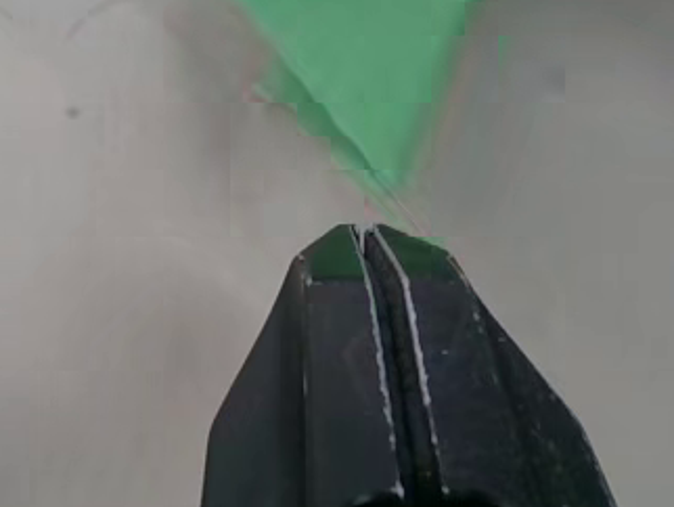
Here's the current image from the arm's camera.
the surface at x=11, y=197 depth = 14 cm
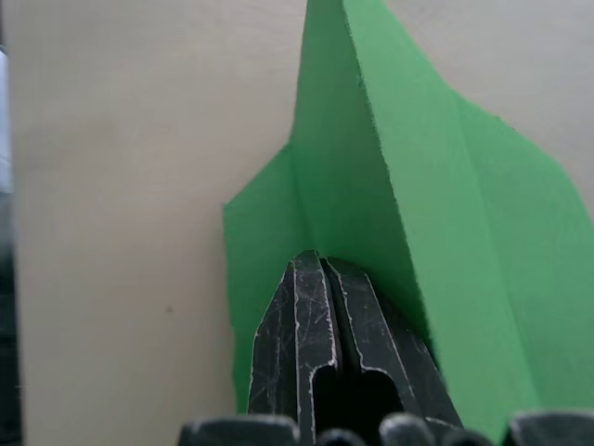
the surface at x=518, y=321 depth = 11 cm
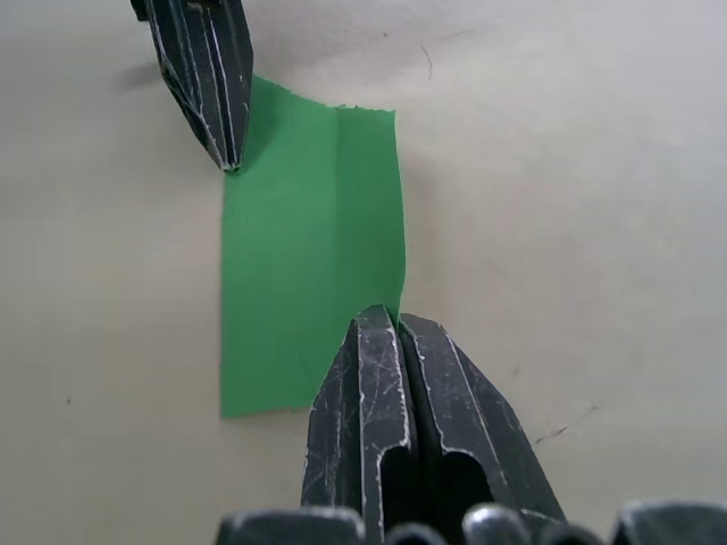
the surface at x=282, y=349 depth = 12 cm
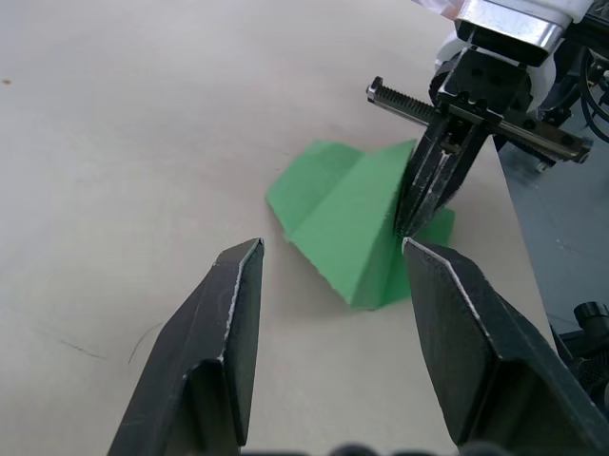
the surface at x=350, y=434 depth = 14 cm
